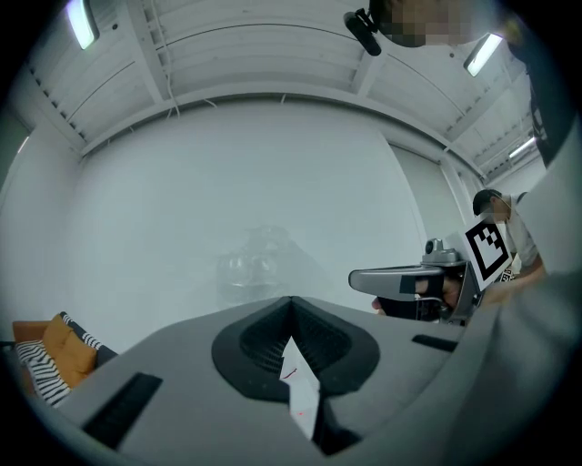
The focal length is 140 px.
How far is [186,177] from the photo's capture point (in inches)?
27.14

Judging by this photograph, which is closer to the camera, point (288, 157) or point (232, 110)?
point (288, 157)

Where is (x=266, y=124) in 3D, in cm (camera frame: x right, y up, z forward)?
(-18.4, 80.6, 87.5)

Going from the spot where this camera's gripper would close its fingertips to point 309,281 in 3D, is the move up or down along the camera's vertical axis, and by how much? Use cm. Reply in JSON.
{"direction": "down", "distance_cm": 17.2}

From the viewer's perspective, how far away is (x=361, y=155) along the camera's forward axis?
0.873m

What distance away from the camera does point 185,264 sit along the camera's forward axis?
553 mm

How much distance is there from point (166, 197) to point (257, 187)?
22.34 inches

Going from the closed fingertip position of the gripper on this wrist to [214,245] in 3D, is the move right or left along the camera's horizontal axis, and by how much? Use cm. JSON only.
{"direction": "left", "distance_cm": 37.0}

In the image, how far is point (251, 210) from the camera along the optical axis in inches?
25.99

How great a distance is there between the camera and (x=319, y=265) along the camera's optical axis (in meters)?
0.610

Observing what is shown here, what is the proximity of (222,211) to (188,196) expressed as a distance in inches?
9.81

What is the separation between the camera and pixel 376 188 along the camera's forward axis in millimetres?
789

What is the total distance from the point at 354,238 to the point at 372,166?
1.974 feet

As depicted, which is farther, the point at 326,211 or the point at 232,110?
the point at 232,110

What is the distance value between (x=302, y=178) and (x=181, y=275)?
0.802m

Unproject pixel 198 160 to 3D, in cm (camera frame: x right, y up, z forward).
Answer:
(-59.7, 45.4, 73.0)

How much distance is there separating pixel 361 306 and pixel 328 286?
0.666 feet

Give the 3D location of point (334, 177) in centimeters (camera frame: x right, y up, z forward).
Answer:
(25.6, 31.7, 77.0)

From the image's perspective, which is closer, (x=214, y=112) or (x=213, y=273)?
(x=213, y=273)

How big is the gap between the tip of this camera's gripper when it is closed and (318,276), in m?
0.521

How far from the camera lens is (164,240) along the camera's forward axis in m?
0.572

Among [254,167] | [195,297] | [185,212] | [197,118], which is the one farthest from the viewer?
[197,118]

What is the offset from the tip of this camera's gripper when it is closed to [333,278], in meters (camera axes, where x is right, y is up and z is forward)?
(0.185, -0.164, 0.489)

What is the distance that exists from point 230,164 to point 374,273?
876mm

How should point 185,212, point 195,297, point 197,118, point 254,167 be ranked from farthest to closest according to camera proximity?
1. point 197,118
2. point 254,167
3. point 185,212
4. point 195,297

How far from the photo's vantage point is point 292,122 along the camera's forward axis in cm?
90.7

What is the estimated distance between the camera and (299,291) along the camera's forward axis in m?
0.568
